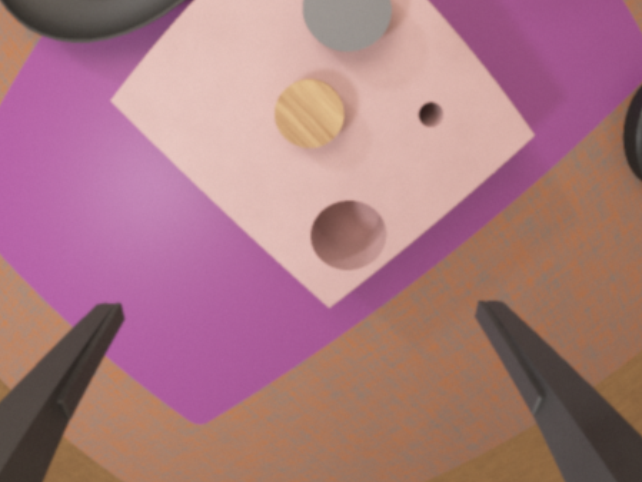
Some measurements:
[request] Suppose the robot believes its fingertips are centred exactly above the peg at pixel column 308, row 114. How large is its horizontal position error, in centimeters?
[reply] 3.1
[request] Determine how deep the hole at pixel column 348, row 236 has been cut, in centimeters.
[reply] 3.9
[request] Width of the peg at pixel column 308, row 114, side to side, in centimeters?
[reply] 3.5
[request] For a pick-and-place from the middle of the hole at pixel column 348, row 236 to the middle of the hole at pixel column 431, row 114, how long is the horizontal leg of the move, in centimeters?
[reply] 8.2
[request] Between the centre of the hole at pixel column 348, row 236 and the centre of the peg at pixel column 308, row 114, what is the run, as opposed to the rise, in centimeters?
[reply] 7.4
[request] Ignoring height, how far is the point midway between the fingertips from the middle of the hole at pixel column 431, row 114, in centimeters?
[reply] 6.8
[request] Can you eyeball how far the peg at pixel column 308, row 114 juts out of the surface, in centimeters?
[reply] 1.1
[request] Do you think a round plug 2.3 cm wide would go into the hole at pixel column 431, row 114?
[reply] nope
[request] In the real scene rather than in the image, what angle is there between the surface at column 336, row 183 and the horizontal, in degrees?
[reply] 0
